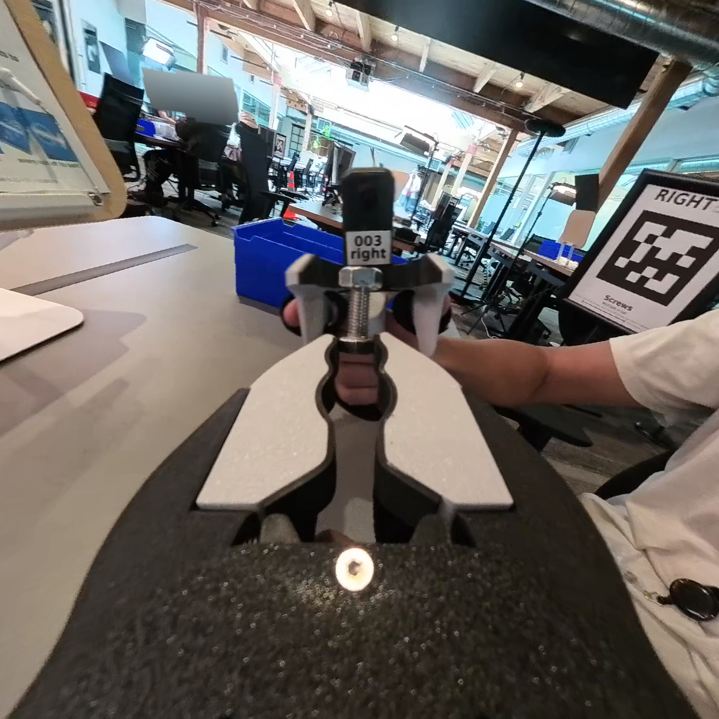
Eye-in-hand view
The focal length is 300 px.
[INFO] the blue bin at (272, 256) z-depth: 18 inches
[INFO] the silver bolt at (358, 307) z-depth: 5 inches
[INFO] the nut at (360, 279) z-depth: 5 inches
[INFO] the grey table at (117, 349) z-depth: 12 inches
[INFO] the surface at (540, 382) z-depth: 17 inches
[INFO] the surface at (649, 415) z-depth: 99 inches
